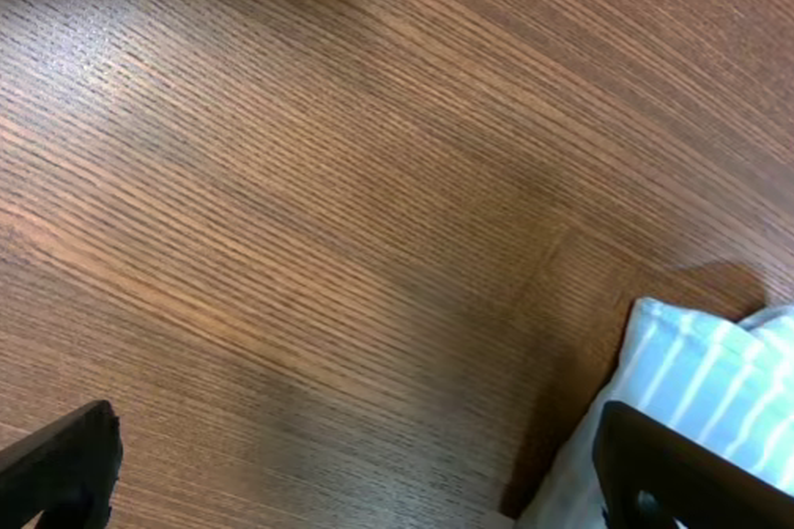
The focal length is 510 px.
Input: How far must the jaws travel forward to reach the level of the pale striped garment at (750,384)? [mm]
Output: 94
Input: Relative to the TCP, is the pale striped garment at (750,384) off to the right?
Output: Yep.
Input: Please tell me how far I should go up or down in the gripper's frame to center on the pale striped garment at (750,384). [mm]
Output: down: 73
